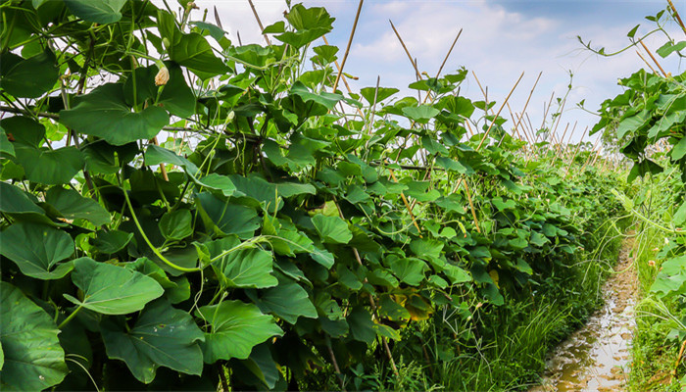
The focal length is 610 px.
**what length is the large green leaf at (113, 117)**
Approx. 0.9 ft.

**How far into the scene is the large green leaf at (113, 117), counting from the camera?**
Approx. 5.4 ft.

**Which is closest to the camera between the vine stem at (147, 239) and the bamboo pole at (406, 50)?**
The vine stem.

